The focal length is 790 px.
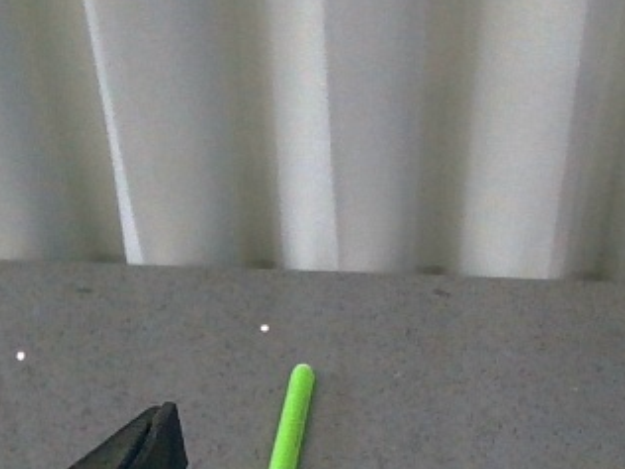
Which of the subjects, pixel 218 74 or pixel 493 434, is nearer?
pixel 493 434

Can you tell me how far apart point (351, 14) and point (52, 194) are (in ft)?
0.998

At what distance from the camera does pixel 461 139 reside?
60.8cm

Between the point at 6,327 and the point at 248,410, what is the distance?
0.677ft

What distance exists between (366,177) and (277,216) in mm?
96

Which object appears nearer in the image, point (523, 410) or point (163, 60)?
point (523, 410)

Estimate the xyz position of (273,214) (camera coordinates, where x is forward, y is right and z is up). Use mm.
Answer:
(674, -30, 16)

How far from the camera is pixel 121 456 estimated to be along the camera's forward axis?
8.9 cm

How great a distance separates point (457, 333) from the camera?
58.0 centimetres

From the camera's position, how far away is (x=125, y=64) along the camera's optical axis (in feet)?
1.925

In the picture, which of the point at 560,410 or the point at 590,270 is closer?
the point at 560,410

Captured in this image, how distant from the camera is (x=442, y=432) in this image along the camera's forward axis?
0.489 meters

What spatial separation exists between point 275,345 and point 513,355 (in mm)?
172

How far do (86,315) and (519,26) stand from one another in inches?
14.98

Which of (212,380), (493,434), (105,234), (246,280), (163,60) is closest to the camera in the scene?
(493,434)

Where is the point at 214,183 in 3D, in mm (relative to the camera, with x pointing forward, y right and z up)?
(660, -77, 41)

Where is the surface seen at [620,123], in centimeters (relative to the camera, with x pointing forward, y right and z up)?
(59.5, 24.0, 8.7)

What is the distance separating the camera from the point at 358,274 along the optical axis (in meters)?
0.657

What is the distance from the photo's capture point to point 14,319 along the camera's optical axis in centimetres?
61.5

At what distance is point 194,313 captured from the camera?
0.615m

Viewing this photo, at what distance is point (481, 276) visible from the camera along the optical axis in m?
0.658

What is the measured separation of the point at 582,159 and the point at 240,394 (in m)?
0.309

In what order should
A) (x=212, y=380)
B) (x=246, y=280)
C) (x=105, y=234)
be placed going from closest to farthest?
1. (x=212, y=380)
2. (x=246, y=280)
3. (x=105, y=234)
